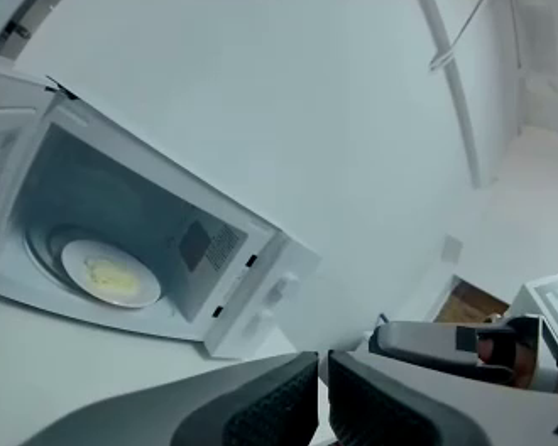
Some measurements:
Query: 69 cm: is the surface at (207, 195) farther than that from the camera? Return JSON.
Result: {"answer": false}
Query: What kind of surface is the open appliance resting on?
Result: It is resting on a plain white surface.
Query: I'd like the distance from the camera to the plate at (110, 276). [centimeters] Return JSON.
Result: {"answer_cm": 34.9}
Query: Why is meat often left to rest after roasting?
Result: So it keeps its juices
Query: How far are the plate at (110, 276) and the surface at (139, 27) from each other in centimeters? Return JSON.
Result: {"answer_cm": 53.9}
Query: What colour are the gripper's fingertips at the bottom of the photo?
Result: The gripper's fingertips are black.
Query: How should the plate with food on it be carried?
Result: Keep it level and grip the rim
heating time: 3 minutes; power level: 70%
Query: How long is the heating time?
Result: The heating time is 3 minutes.
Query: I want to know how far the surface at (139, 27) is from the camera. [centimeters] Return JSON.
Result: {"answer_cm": 48.5}
